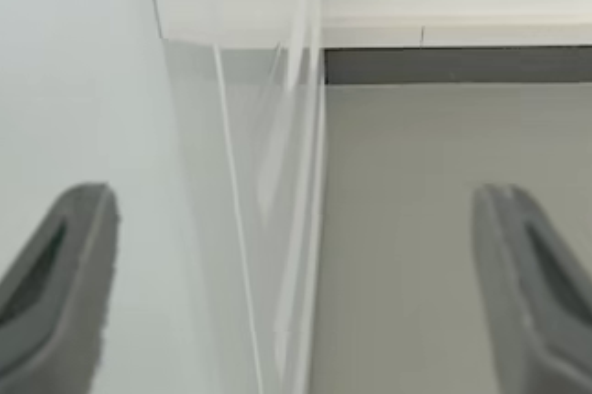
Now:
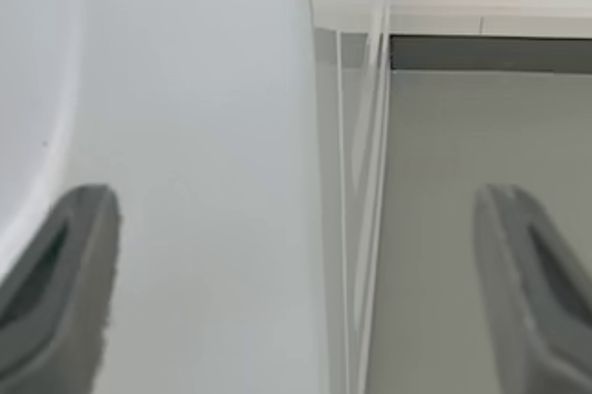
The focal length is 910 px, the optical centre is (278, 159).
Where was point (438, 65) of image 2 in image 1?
[378, 78]
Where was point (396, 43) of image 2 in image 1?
[330, 57]
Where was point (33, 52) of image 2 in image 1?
out of view
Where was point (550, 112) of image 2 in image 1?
[496, 125]
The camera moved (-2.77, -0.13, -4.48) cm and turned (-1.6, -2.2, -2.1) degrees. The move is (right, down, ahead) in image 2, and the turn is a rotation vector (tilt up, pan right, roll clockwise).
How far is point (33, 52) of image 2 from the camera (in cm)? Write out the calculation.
Same point in image 1: out of view, so can't triangulate
Estimated depth ~ 28.7 cm
